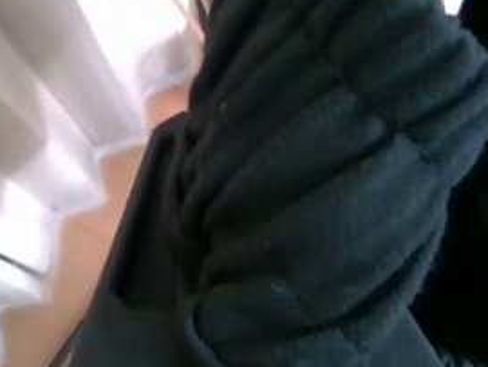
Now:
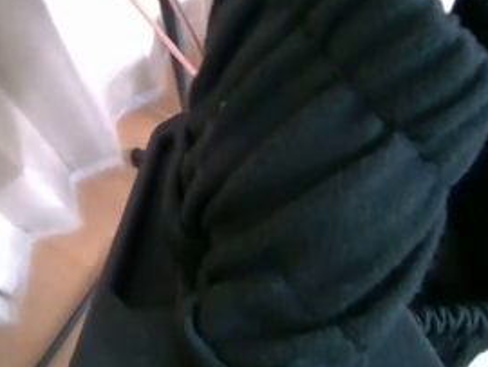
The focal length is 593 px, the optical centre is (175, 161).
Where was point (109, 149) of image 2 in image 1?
[135, 127]
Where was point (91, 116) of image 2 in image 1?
[117, 95]
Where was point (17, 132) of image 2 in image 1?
[42, 110]
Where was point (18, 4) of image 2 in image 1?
out of view
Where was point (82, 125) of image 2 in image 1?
[109, 104]
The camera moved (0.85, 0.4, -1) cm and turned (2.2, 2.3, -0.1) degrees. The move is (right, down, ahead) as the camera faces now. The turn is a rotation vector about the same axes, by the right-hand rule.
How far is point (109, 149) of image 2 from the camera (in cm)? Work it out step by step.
Same point in image 1: (135, 127)
Lens distortion: small
Without the rotation = (135, 127) rotated by (-2.2, -2.3, 0.1) degrees = (111, 150)
Shift in x = 111 − 109 = 2 px, too small to triangulate
Estimated depth ≈ 147.3 cm
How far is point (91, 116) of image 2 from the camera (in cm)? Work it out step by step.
Same point in image 1: (117, 95)
Lens distortion: small
Without the rotation = (117, 95) rotated by (-2.2, -2.3, 0.1) degrees = (93, 118)
Shift in x = 93 − 91 = 2 px, too small to triangulate
Estimated depth ≈ 131.5 cm
